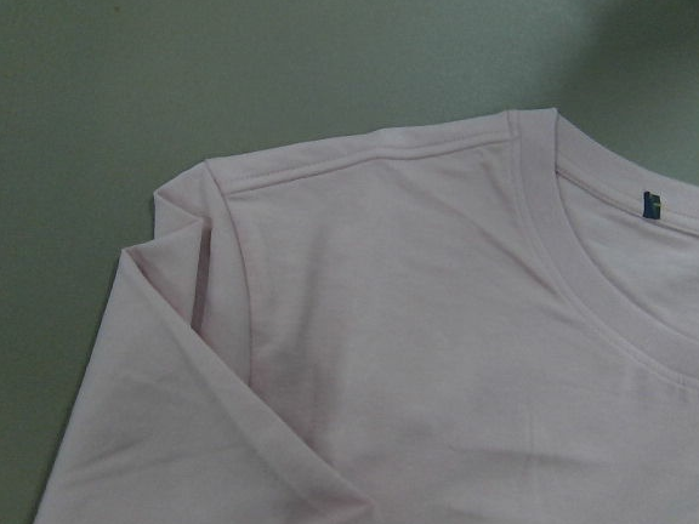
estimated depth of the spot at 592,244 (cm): 24
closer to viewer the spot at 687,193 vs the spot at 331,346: spot at 331,346
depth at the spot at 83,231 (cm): 20
